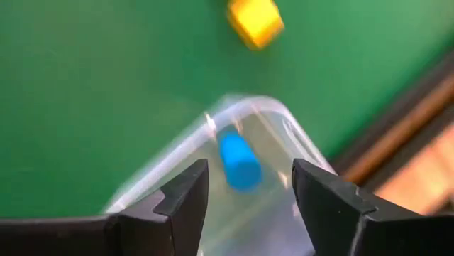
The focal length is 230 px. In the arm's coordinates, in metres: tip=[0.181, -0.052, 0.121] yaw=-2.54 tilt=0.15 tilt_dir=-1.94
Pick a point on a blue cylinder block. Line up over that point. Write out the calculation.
Blue cylinder block: at (238, 163)
Going straight down, the gripper lands at: (225, 112)
Offset right in the image: about 0.004 m
Offset up in the image: about -0.028 m
Image right, in the arm's axes = (cos(yaw), sin(yaw)) = (cos(-2.54), sin(-2.54)) = (-0.824, -0.566)
Image up, in the arm's axes = (-sin(yaw), cos(yaw)) = (0.566, -0.824)
Move = offset right * image right + offset up * image up = 0.004 * (-0.824, -0.566) + (-0.028) * (0.566, -0.824) = (-0.019, 0.021) m
Target = tip + move = (0.181, -0.052) + (-0.019, 0.021) = (0.162, -0.031) m
Length of the move = sqrt((-0.019)^2 + 0.021^2) = 0.028 m
Lined up already (within 0.02 m)? 0.028 >= 0.02, so no
